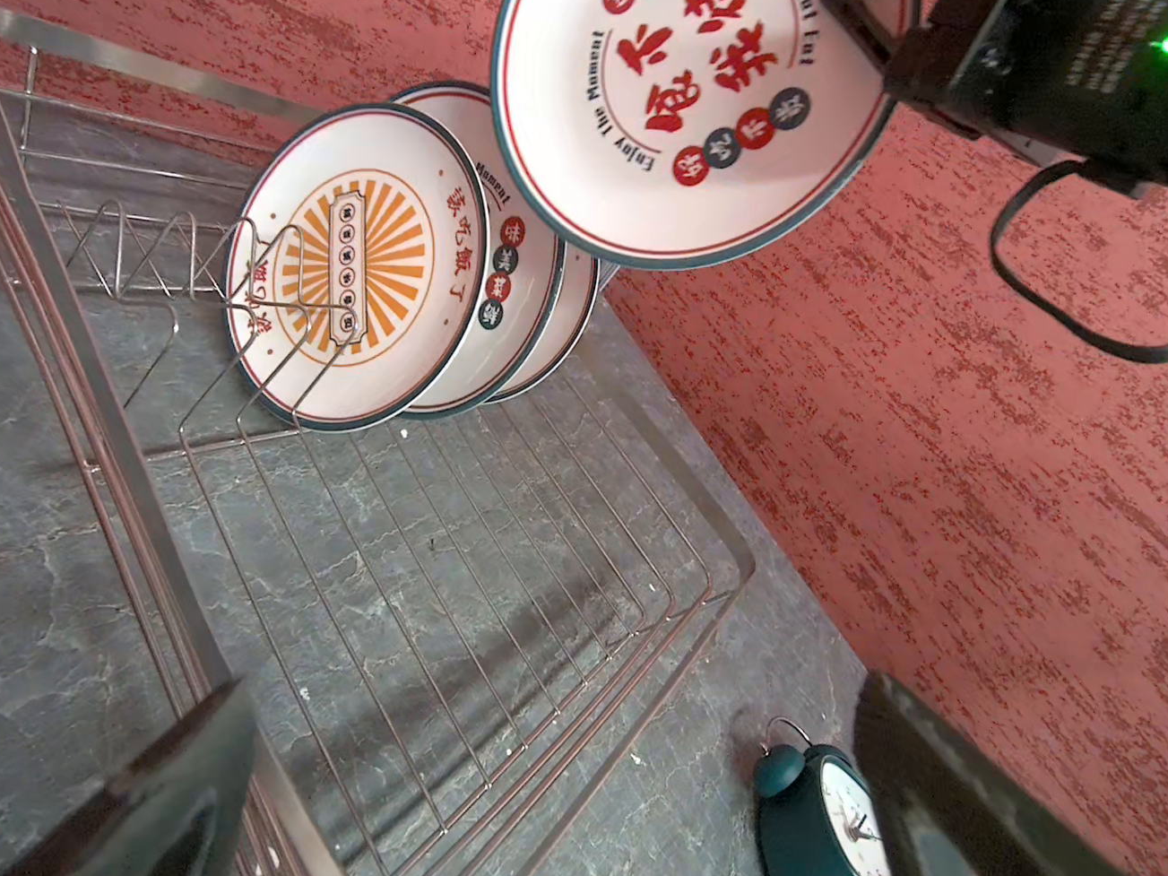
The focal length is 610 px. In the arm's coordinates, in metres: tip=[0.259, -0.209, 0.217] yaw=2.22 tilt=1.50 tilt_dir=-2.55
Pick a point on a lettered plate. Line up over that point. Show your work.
Lettered plate: at (356, 254)
Where the gripper would land: below the image
Error right in the image ≈ -0.065 m
Error up in the image ≈ 0.288 m
Image right, in the arm's axes = (cos(yaw), sin(yaw)) = (cos(2.22), sin(2.22)) = (-0.605, 0.797)
Image up, in the arm's axes = (-sin(yaw), cos(yaw)) = (-0.797, -0.605)
Move = error right · image right + error up · image up = -0.065 · (-0.605, 0.797) + 0.288 · (-0.797, -0.605) = (-0.190, -0.226) m
Target = tip + move = (0.259, -0.209) + (-0.190, -0.226) = (0.069, -0.435) m
Length of the move = √((-0.190)² + (-0.226)²) = 0.295 m
Lined up already (within 0.02 m)? 0.295 ≥ 0.02, so no
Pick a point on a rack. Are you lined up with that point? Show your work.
Rack: at (469, 586)
Where the gripper would land: below the image
Error right in the image ≈ 0.089 m
Error up in the image ≈ 0.201 m
Image right, in the arm's axes = (cos(yaw), sin(yaw)) = (cos(2.22), sin(2.22)) = (-0.605, 0.797)
Image up, in the arm's axes = (-sin(yaw), cos(yaw)) = (-0.797, -0.605)
Move = error right · image right + error up · image up = 0.089 · (-0.605, 0.797) + 0.201 · (-0.797, -0.605) = (-0.214, -0.051) m
Target = tip + move = (0.259, -0.209) + (-0.214, -0.051) = (0.045, -0.260) m
Length of the move = √((-0.214)² + (-0.051)²) = 0.220 m
Lined up (within 0.02 m)? 0.220 ≥ 0.02, so no
